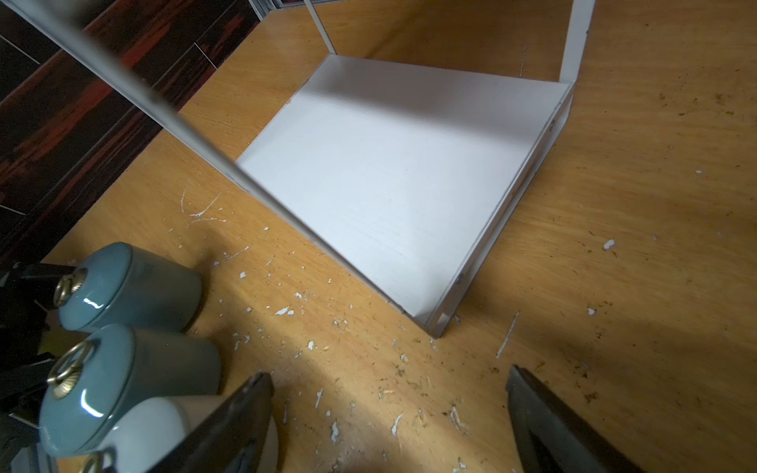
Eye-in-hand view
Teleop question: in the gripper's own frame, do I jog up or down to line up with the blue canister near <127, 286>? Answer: down
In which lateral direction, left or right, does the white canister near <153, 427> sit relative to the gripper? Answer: left
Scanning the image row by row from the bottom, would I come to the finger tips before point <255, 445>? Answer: no
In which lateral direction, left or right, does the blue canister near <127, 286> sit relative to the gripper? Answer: left
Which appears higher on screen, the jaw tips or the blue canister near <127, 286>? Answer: the blue canister near <127, 286>
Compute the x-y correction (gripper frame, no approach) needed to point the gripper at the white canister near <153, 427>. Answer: 121 millimeters left; 58 millimeters down
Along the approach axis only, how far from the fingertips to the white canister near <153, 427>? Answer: 18 millimeters
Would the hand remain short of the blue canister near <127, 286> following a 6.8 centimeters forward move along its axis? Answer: yes
